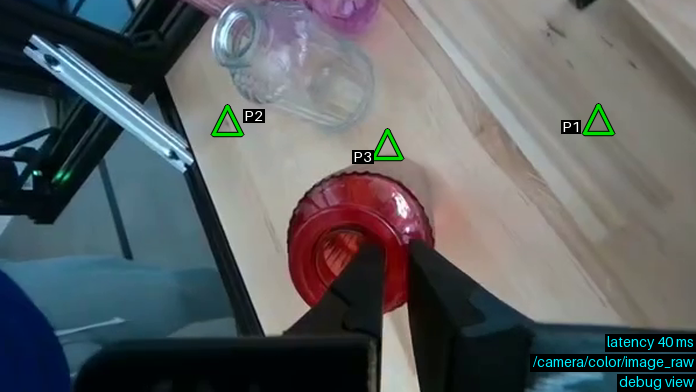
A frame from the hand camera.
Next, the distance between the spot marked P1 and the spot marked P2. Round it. 11 inches
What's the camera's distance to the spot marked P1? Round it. 7 inches
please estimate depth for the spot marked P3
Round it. 10 inches
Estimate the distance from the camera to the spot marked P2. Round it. 13 inches
